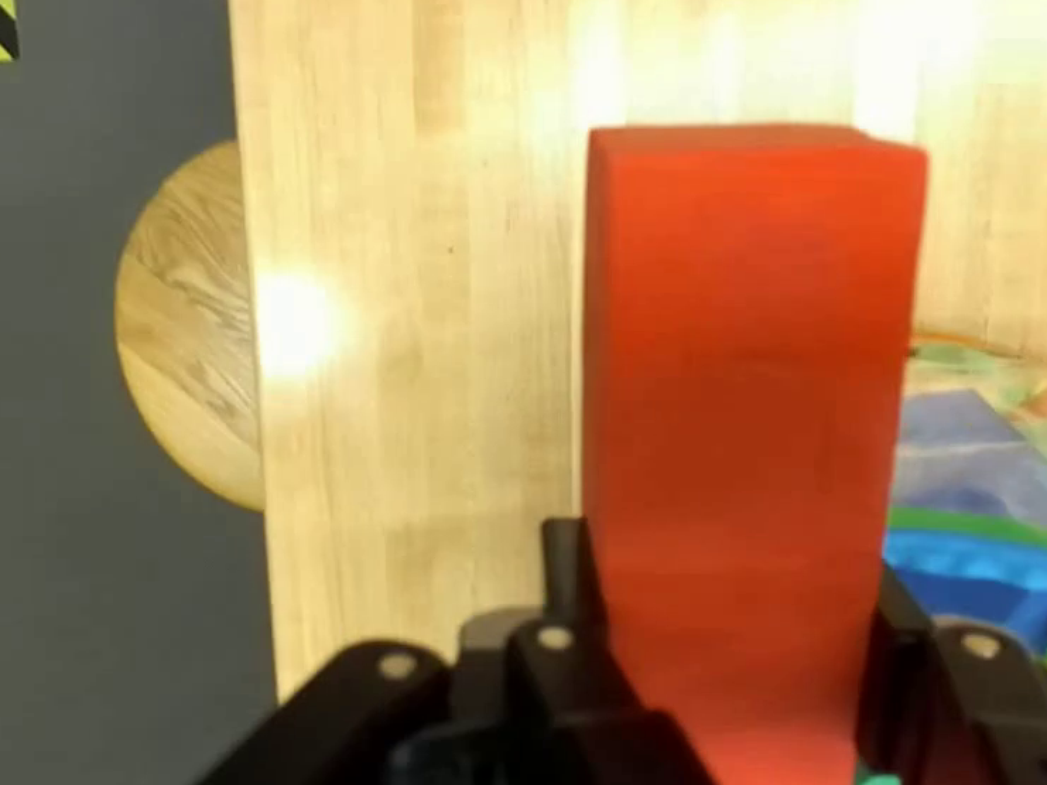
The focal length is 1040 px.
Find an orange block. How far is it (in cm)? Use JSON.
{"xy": [755, 219], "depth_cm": 11.9}
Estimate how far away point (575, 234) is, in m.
0.516
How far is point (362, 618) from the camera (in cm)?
58.8
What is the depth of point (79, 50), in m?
1.528
